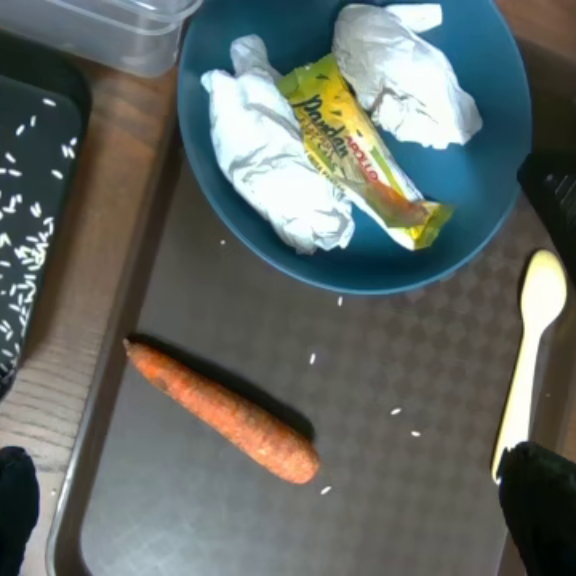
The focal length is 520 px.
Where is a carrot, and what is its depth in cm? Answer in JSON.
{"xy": [258, 434], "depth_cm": 28.9}
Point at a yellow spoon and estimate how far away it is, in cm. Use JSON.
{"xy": [543, 295], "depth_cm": 34.8}
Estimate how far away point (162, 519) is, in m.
0.301
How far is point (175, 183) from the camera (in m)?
0.303
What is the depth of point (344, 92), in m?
0.306
